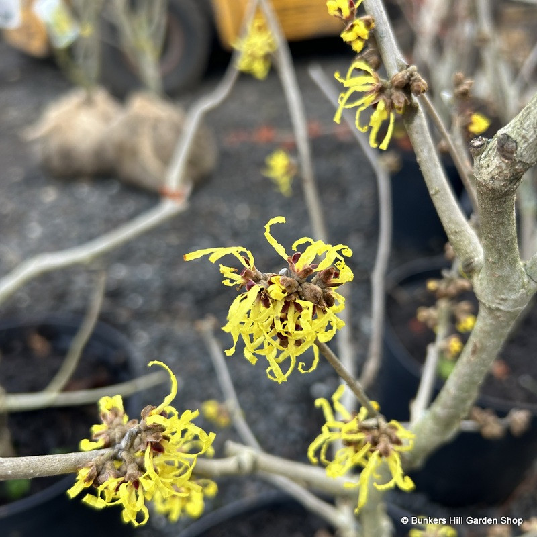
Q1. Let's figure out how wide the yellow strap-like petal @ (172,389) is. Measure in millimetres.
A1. 2

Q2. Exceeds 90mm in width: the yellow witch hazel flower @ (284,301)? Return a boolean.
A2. False

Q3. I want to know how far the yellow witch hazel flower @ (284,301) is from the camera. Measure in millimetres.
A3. 235

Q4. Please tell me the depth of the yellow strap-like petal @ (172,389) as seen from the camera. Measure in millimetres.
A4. 255

